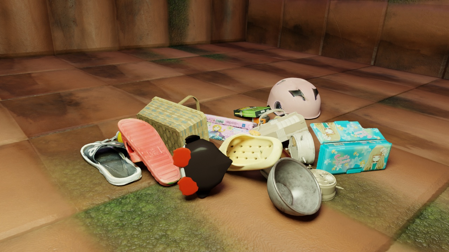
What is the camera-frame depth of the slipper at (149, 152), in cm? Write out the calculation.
Edge pixels: (127, 118), (168, 185)
True size across the view ≈ 22.2 cm
Size in the image = √((168 − 127)² + (185 − 118)²) = 79 px
Focal length ≈ 320 px
Distance from the camera = focal length × true size / size in the image = 320 × 22.2 / 79 = 89.9 cm
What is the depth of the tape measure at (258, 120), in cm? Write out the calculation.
Edge pixels: (251, 121), (269, 118)
True size across the view ≈ 7.4 cm
Size in the image = √((269 − 251)² + (121 − 118)²) = 18 px
Distance from the camera = focal length × true size / size in the image = 320 × 7.4 / 18 = 131.6 cm
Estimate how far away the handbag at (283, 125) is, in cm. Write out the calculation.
Edge pixels: (261, 115), (307, 130)
True size across the view ≈ 17.1 cm
Size in the image = √((307 − 261)² + (130 − 115)²) = 48 px
Distance from the camera = focal length × true size / size in the image = 320 × 17.1 / 48 = 114.0 cm
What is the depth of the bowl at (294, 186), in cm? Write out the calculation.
Edge pixels: (294, 159), (294, 215)
True size across the view ≈ 13.6 cm
Size in the image = 215 − 159 = 56 px
Distance from the camera = focal length × true size / size in the image = 320 × 13.6 / 56 = 77.7 cm
